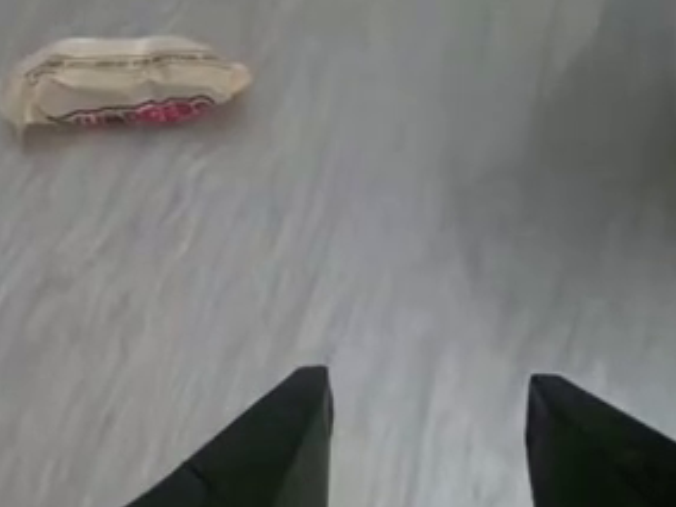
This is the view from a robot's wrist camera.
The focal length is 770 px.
Quick one: depth of the point at (427, 193) in millimetres?
Answer: 238
How far off is the point at (643, 139) from whoever took this picture in millimetres?
Answer: 242
I want the one farther from the camera, the point at (1, 239) or the point at (274, 465).
Answer: point at (1, 239)
Which one is farther, camera-wise: the point at (551, 243) or the point at (665, 474)?
Answer: point at (551, 243)
Judging from the image, how far is the point at (427, 193) from the point at (322, 465) in millimetres?
Answer: 156
How far away from the viewer does the point at (322, 465) sit in millimetres?
Answer: 91
